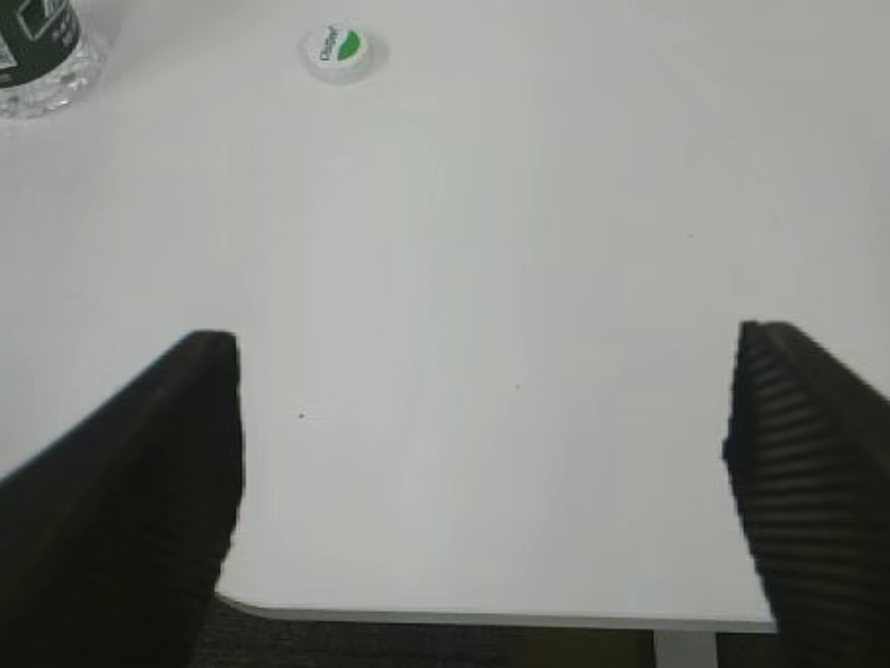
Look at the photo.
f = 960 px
Prompt: the table leg at 687,663 less than 21 centimetres from the end effector fingertips
Response: no

